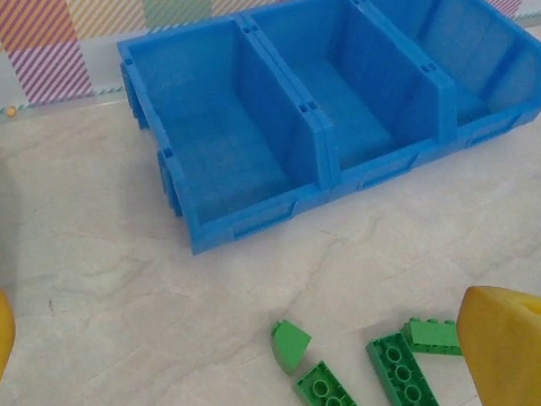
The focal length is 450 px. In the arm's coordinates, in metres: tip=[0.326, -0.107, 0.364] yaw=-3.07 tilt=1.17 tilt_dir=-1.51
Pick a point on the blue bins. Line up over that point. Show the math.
Blue bins: at (248, 217)
Going straight down, the gripper lands: below the image
Offset right in the image ≈ 0.025 m
Offset up in the image ≈ 0.197 m
Image right, in the arm's axes = (cos(yaw), sin(yaw)) = (cos(-3.07), sin(-3.07)) = (-0.997, -0.072)
Image up, in the arm's axes = (-sin(yaw), cos(yaw)) = (0.072, -0.997)
Move = offset right × image right + offset up × image up = 0.025 × (-0.997, -0.072) + 0.197 × (0.072, -0.997) = (-0.011, -0.198) m
Target = tip + move = (0.326, -0.107) + (-0.011, -0.198) = (0.315, -0.305) m
Length of the move = √((-0.011)² + (-0.198)²) = 0.198 m
Lined up before the move (within 0.02 m)? 0.198 ≥ 0.02, so no
